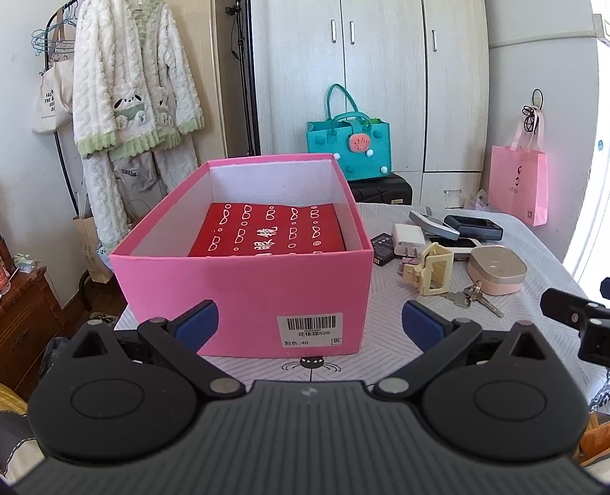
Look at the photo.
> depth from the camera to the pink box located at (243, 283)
19.7 cm
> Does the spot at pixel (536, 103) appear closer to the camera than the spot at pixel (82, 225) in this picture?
Yes
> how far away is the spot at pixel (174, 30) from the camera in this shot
79.9 cm
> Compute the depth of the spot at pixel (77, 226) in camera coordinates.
104.0 cm
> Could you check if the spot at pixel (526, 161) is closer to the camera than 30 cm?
No
